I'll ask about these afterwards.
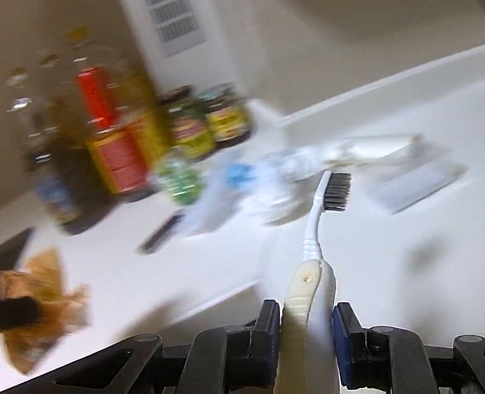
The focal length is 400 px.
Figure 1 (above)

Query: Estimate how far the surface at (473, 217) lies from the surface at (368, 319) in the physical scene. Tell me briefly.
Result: Just about 0.142 metres.
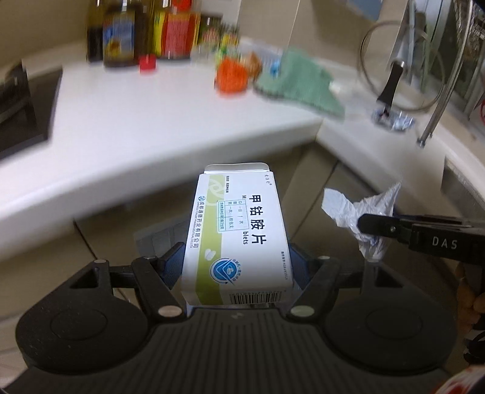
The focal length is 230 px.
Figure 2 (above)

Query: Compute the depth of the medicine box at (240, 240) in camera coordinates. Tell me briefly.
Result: About 0.146 metres from the camera.
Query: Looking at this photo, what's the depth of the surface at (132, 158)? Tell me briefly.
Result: About 0.196 metres.
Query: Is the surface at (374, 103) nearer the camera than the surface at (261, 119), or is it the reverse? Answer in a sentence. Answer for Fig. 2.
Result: The surface at (261, 119) is closer to the camera.
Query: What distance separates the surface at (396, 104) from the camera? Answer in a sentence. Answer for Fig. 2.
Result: It's about 0.652 metres away.
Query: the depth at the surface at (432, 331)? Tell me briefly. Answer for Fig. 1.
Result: Roughly 0.240 metres from the viewpoint.
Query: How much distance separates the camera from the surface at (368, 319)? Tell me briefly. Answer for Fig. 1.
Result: 0.273 metres, roughly.
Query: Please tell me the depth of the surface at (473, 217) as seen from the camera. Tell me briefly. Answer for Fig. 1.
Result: About 0.318 metres from the camera.
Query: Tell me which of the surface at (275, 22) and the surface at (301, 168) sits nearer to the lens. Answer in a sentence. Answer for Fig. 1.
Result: The surface at (301, 168) is closer to the camera.
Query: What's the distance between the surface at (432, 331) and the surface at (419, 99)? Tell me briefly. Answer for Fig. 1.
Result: 0.432 metres
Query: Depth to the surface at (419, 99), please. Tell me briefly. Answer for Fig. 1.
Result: Roughly 0.567 metres from the viewpoint.
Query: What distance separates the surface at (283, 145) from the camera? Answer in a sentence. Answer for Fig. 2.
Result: That's 0.319 metres.
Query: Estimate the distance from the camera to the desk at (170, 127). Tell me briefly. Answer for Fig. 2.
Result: 0.242 metres.
